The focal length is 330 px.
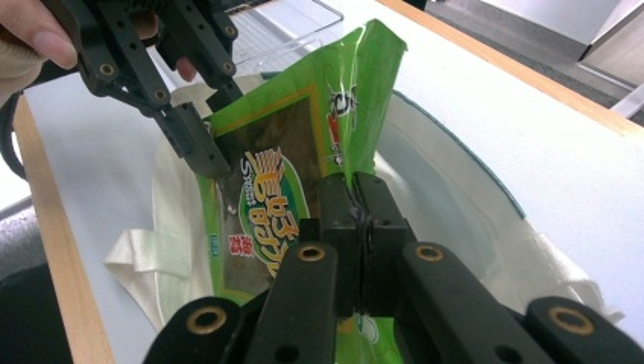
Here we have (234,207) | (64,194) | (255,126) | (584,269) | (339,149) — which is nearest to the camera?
(339,149)

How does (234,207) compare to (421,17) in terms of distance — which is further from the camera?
(421,17)

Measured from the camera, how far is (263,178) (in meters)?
0.140

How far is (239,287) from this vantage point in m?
0.170

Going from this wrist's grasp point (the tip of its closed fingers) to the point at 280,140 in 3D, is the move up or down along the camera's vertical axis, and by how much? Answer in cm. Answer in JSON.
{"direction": "up", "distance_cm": 2.2}

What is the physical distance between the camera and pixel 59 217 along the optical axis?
31.3 cm

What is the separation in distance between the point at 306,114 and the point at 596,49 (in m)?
1.953

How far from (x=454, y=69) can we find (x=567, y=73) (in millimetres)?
1386

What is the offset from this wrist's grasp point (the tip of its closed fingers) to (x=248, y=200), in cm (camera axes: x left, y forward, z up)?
(4.3, 4.2, -0.3)

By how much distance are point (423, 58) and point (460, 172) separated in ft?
0.987

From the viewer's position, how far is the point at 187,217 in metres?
0.225

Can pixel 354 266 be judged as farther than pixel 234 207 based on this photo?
No

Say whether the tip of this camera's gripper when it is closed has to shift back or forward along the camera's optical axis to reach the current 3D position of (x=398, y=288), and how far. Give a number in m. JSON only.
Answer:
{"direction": "back", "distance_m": 0.036}

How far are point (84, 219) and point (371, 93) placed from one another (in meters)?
0.326

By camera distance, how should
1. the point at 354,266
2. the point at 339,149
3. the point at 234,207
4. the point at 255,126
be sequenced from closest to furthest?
1. the point at 354,266
2. the point at 339,149
3. the point at 255,126
4. the point at 234,207

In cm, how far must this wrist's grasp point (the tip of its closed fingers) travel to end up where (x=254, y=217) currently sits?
5.7

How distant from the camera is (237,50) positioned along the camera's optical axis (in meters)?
0.455

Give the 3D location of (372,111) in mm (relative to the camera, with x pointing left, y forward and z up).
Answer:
(-16, 101, 21)

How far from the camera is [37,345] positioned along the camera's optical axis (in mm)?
337

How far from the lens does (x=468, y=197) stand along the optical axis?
7.49 inches

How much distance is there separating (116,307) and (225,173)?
0.609ft

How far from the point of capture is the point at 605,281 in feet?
0.858

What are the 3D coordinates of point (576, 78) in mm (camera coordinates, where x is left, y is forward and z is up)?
(-1094, 1404, 444)

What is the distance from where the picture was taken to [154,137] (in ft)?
1.202

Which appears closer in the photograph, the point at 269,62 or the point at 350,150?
the point at 350,150

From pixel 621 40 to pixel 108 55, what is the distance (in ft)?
6.958

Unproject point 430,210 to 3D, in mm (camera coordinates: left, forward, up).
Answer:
(-76, 229, -20)
